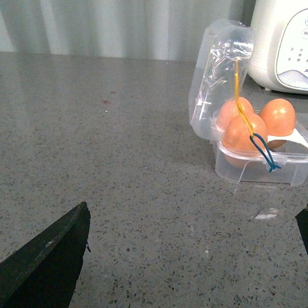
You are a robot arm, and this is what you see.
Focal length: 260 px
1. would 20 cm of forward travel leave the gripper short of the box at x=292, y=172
No
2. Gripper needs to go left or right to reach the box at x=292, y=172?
Right
